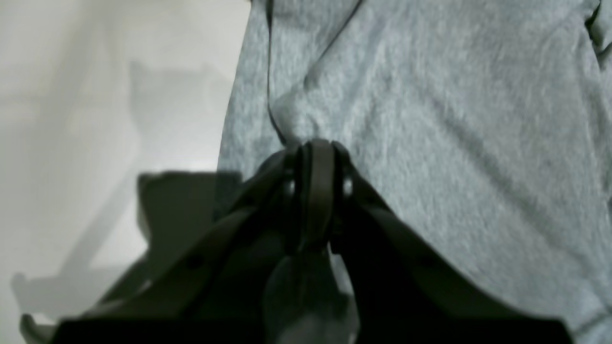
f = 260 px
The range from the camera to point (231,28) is 5.1 inches.
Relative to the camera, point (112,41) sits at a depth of 4.4 inches.
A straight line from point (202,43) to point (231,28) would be 0.6 inches long.
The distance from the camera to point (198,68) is 4.9 inches.
